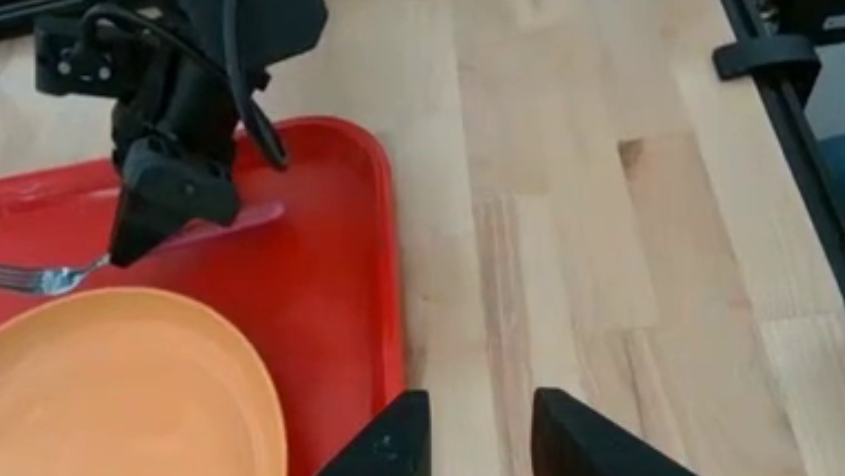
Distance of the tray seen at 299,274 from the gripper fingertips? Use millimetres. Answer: roughly 348 millimetres
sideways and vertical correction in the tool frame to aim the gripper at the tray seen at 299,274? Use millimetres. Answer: Move 83 millimetres left and 79 millimetres down.
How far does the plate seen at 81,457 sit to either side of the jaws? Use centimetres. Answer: Should be 20.1 centimetres left.
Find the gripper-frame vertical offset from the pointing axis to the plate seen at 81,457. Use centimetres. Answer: It's 16.5 centimetres down in the gripper's frame.
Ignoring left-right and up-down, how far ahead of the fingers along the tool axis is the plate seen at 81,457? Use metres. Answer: 0.256 metres.
